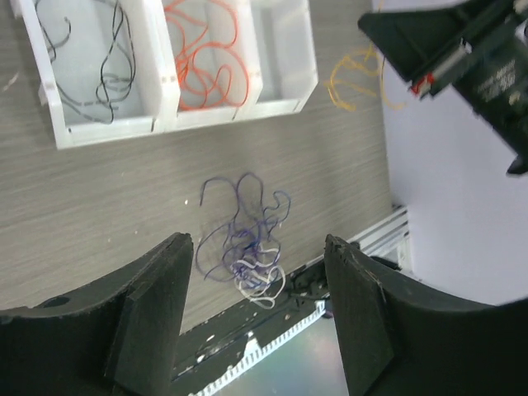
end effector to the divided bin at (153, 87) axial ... 26.1 centimeters
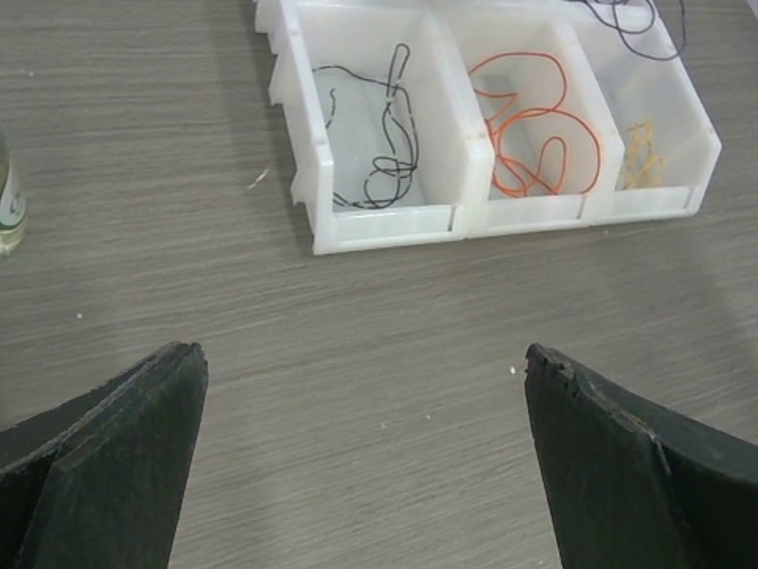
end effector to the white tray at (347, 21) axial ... 36.7 centimeters
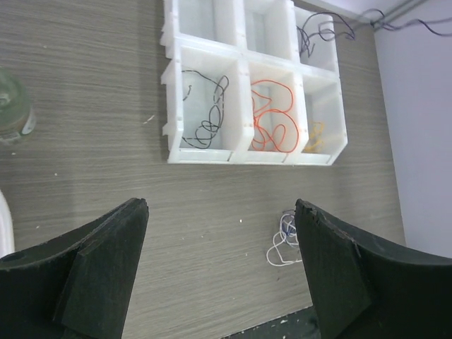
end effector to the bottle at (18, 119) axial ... 14.7 centimeters
